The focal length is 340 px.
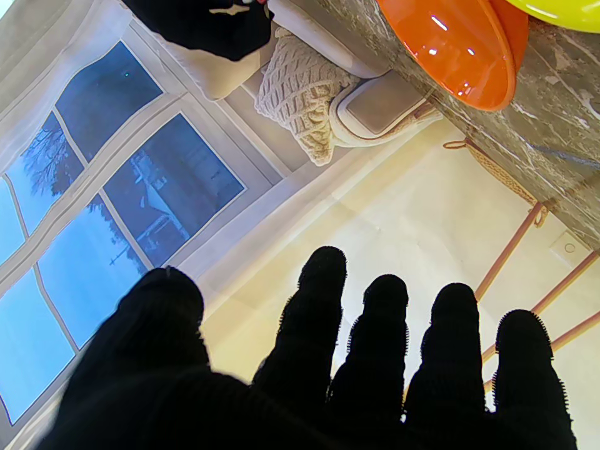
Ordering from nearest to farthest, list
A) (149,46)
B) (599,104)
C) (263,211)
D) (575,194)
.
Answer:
(599,104), (575,194), (263,211), (149,46)

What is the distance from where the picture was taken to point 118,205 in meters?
0.661

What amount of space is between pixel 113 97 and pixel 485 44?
0.712 metres

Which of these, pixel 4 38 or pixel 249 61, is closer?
pixel 249 61

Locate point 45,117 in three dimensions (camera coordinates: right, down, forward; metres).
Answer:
(-0.536, -0.228, 0.793)

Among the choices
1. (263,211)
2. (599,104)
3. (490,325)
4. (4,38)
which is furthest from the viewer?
(4,38)

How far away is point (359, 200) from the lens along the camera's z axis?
20.43 inches

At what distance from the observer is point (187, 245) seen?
1.926 feet

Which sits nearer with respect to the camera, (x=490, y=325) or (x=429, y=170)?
(x=490, y=325)

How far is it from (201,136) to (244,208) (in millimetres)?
167

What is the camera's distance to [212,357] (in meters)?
0.527

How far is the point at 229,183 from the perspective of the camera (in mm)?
597

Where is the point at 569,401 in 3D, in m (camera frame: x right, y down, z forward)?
(0.328, 0.216, 0.373)

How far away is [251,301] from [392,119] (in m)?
0.361

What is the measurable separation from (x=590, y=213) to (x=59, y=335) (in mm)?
831

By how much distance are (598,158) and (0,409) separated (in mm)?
969

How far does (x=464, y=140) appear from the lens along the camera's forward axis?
1.643 ft

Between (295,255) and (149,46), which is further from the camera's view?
(149,46)

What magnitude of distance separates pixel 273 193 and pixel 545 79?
39.6 cm

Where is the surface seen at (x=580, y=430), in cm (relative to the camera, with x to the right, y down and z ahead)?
(33.6, 24.7, 36.5)

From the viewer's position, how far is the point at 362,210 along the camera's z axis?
513 millimetres

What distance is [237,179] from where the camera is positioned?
0.595 m

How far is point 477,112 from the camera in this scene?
0.389 m
